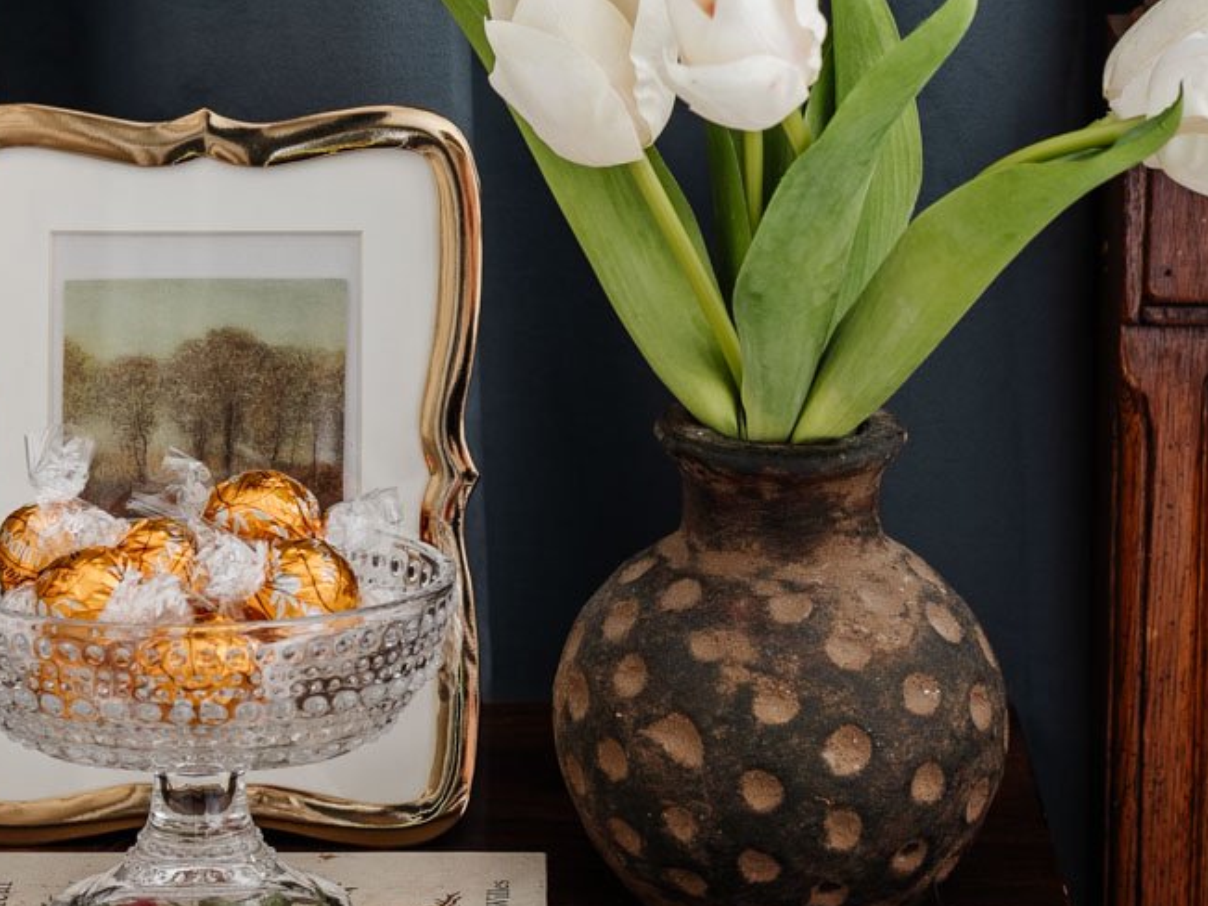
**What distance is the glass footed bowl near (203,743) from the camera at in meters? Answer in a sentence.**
Seen from the camera, the glass footed bowl near (203,743) lies at a depth of 1.008 metres.

